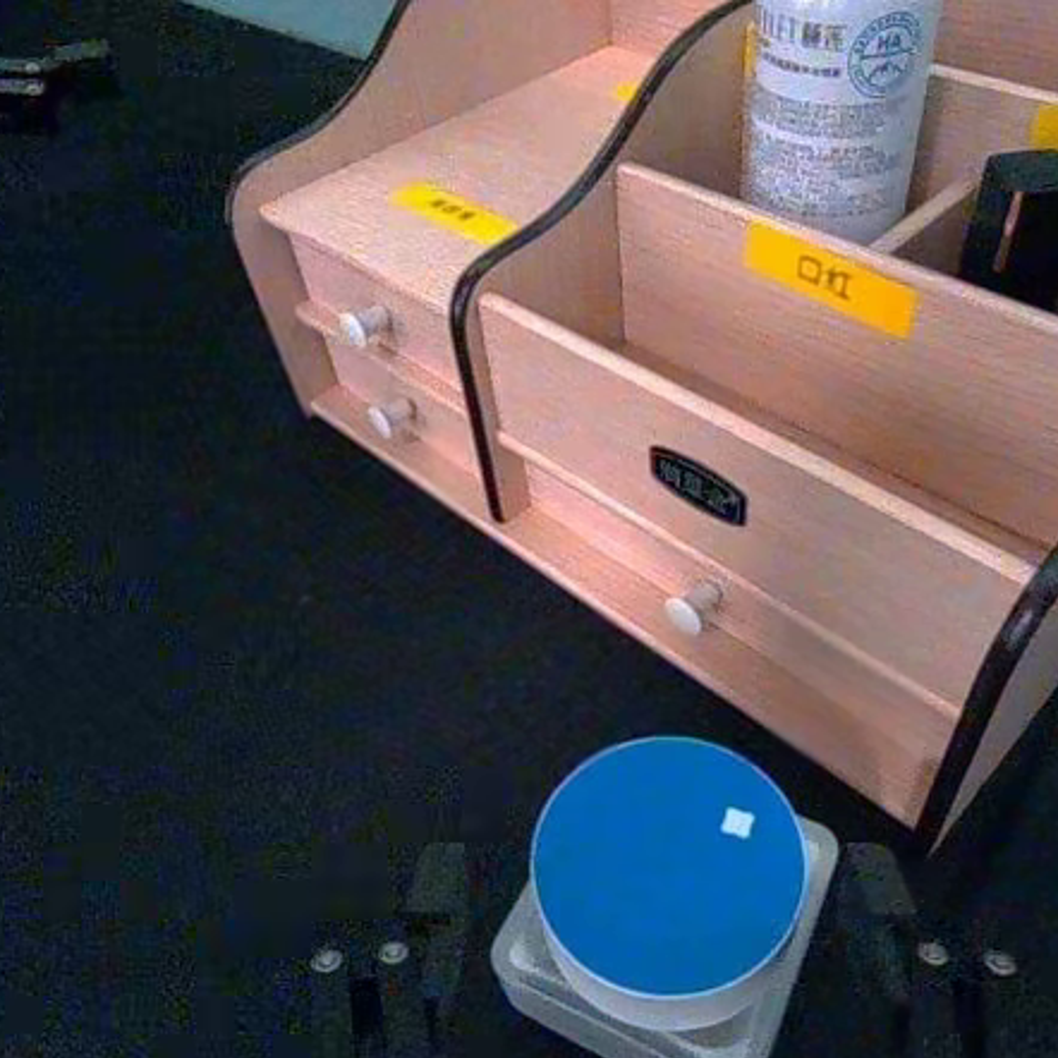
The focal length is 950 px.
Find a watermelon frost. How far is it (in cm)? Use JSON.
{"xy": [666, 874], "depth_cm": 17.5}
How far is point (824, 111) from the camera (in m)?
0.229
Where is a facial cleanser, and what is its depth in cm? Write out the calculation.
Location: (834, 99)
Edge pixels: (748, 105), (920, 123)
Span in the image = √((920 − 748)² + (123 − 105)²) = 173 px
Real span ≈ 4.4 cm
Depth = focal length × real span / span in the image = 950 × 4.4 / 173 = 24.2 cm
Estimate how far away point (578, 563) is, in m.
0.300
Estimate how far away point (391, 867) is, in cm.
24.7
